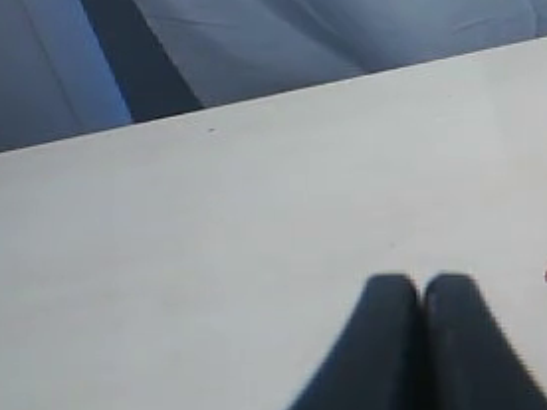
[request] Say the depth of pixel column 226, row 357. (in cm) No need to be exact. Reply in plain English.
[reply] The distance from the camera to pixel column 226, row 357 is 56cm.
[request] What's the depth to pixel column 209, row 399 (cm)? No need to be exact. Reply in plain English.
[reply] The z-distance from the camera to pixel column 209, row 399 is 54cm.
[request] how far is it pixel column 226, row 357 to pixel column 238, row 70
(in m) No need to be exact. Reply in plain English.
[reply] A string stretched from pixel column 226, row 357 to pixel column 238, row 70 would measure 0.59m.
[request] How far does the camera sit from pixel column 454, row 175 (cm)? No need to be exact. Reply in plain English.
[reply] Pixel column 454, row 175 is at a depth of 63cm.
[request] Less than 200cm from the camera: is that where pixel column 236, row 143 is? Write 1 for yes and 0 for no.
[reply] 1
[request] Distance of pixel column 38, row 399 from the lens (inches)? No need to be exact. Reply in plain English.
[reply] The depth of pixel column 38, row 399 is 23in.
